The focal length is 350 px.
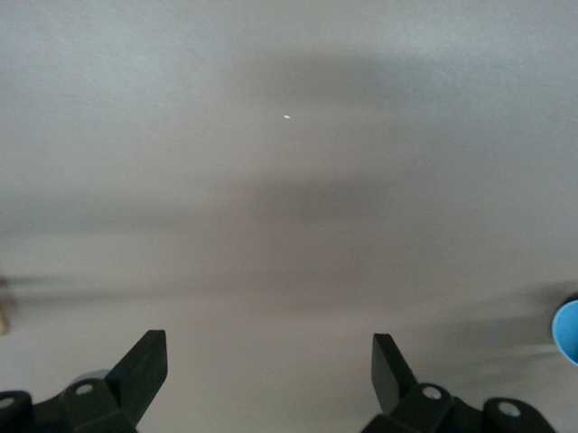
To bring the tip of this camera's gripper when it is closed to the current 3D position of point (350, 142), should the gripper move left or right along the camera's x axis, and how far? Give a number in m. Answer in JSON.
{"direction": "right", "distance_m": 0.062}

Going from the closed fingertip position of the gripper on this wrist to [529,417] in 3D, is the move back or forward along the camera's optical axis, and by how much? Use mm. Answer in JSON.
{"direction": "back", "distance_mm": 70}

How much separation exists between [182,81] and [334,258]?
0.21 m

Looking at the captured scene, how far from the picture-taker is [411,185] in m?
0.33

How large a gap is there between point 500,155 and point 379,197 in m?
0.12

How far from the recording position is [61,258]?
0.32m

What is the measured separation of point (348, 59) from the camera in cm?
28.1

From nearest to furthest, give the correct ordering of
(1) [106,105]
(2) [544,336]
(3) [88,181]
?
1. (1) [106,105]
2. (3) [88,181]
3. (2) [544,336]

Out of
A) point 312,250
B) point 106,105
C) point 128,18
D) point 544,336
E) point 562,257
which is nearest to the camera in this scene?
point 128,18

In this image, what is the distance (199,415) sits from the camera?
16.62 inches

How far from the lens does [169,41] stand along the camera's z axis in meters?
0.26

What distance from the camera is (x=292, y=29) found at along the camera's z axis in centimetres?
26.8

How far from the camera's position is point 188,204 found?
12.38 inches

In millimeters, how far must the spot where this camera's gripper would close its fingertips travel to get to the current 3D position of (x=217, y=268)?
191

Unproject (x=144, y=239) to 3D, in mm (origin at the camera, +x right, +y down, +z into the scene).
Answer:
(-136, 18, 323)

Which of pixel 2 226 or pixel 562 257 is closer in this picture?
pixel 2 226

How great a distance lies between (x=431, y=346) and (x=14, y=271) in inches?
17.67

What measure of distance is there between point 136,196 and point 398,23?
0.26 meters

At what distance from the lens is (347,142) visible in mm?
309

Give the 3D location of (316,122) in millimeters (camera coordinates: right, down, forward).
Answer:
(21, -84, 298)

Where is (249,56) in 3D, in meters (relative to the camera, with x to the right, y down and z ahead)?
(-0.033, -0.128, 0.272)

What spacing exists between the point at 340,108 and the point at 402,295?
0.21 m

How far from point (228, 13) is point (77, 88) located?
0.13 meters

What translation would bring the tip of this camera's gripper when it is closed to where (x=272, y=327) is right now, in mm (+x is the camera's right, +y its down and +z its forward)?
(-11, 55, 217)

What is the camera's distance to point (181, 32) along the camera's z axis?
26.0 centimetres

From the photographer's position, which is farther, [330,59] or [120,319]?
[120,319]
